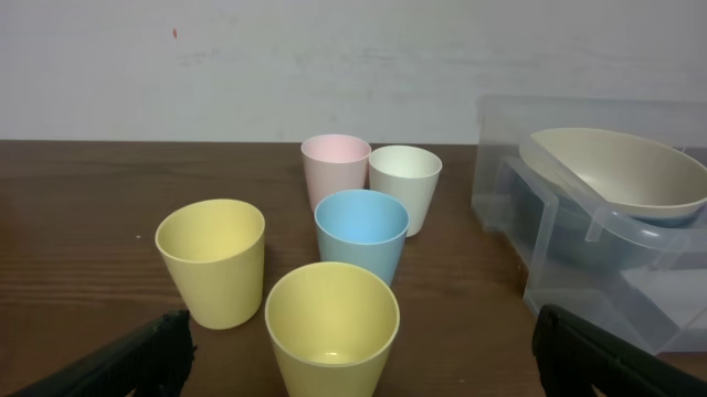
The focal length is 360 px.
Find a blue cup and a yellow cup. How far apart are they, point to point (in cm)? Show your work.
Blue cup: at (361, 218), depth ~ 32.2 cm
Yellow cup: at (210, 242), depth ~ 29.4 cm
Gap across the image ~ 12.6 cm
Depth gap = 32.2 - 29.4 = 2.8 cm
Distance = sqrt(gap across the image**2 + depth gap**2) = sqrt(12.6**2 + 2.8**2) = 12.9 cm
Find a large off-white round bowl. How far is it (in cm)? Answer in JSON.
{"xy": [644, 175], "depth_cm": 40.2}
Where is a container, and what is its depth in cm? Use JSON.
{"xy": [616, 266], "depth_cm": 24.0}
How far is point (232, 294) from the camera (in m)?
0.261
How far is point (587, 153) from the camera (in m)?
0.426
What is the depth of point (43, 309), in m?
0.298
